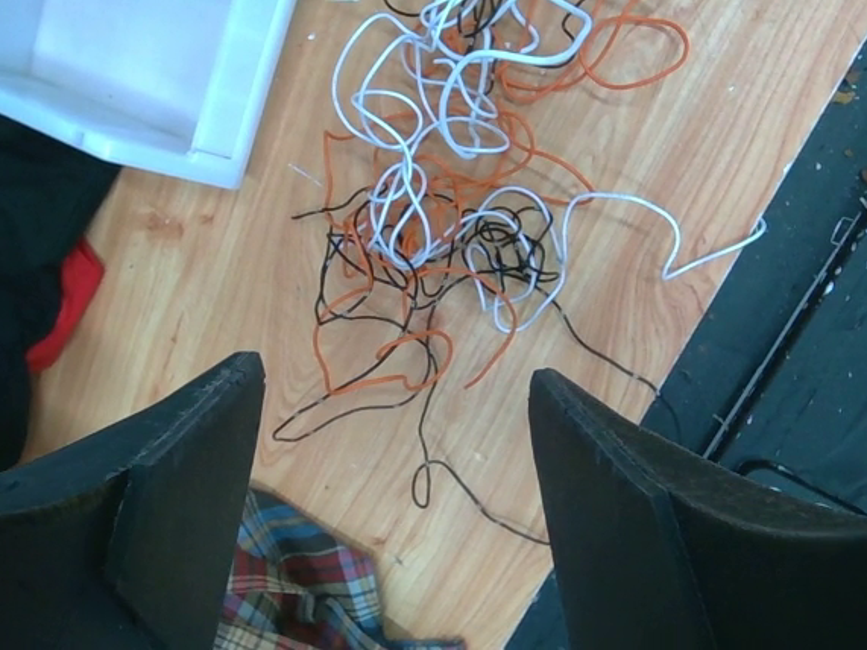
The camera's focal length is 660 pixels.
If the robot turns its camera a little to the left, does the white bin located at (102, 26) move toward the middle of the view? yes
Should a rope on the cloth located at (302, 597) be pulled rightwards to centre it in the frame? yes
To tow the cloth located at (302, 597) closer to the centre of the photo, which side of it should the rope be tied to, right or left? right
